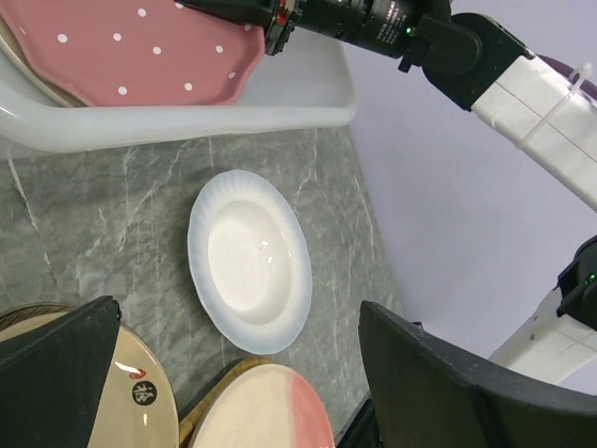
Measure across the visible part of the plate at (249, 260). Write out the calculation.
Physical span: about 17.8 cm
Opposite edges: (220, 173), (279, 349)
Span in pixels = sqrt((279 - 220)^2 + (349 - 173)^2) = 186 px
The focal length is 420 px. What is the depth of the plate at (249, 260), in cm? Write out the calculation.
Depth = focal length * physical span / span in pixels = 420 * 17.8 / 186 = 40.2 cm
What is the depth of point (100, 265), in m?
0.32
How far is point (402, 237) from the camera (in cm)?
79.6
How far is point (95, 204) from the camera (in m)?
0.33
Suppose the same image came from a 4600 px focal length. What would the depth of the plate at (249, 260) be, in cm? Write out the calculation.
Depth = focal length * physical span / span in pixels = 4600 * 17.8 / 186 = 440.2 cm
